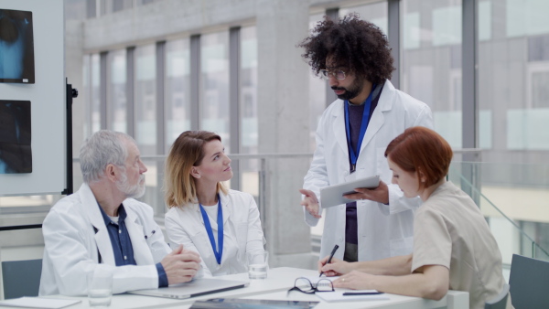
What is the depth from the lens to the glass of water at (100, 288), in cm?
197.4
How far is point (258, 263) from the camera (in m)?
2.477
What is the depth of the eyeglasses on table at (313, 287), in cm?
228.9
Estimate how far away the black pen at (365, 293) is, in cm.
217.2
